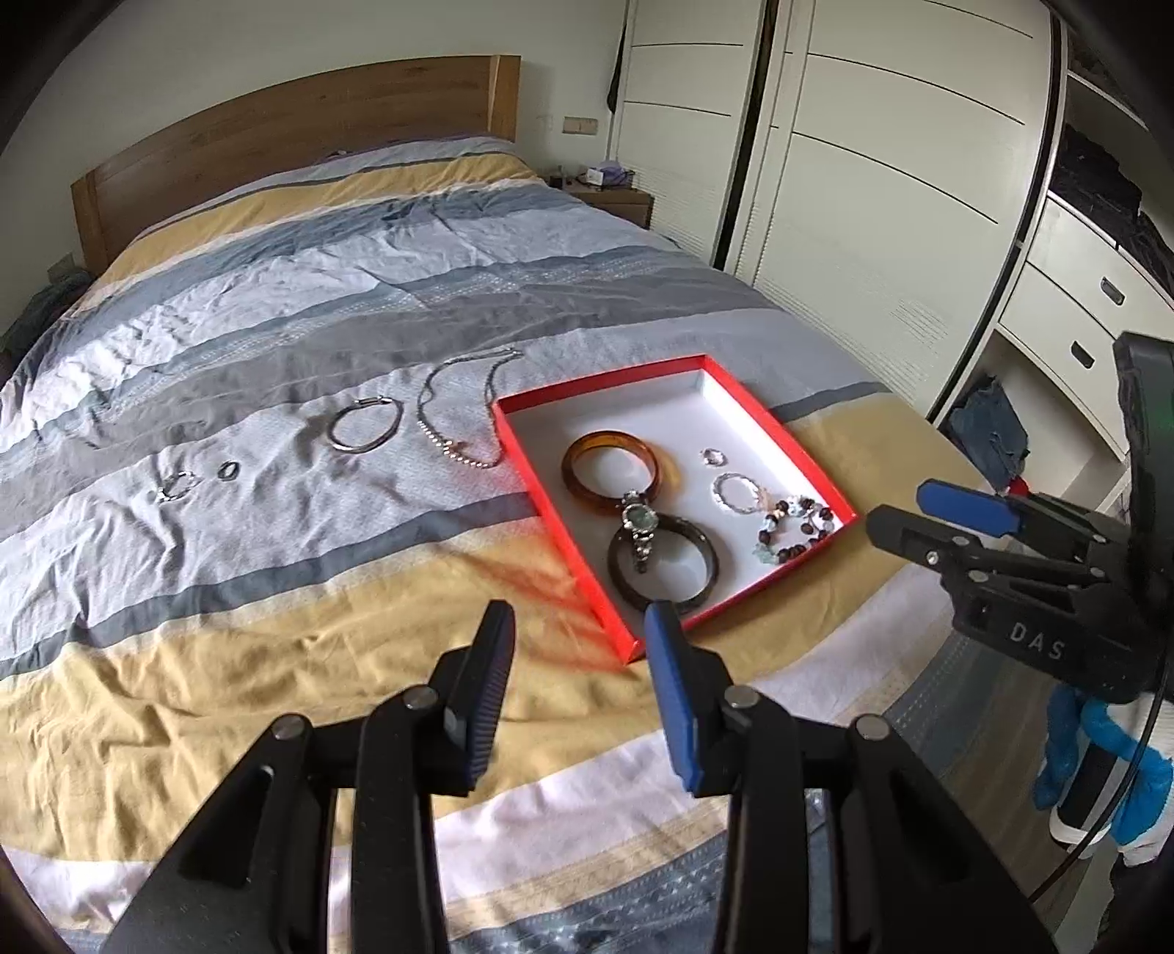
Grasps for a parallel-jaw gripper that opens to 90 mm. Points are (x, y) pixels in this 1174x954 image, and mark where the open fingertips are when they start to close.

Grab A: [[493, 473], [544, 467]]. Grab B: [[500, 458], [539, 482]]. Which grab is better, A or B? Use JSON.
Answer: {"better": "A", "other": "finger_hits_object"}

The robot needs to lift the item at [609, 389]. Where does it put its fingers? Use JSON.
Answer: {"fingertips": [[500, 515], [564, 483]]}

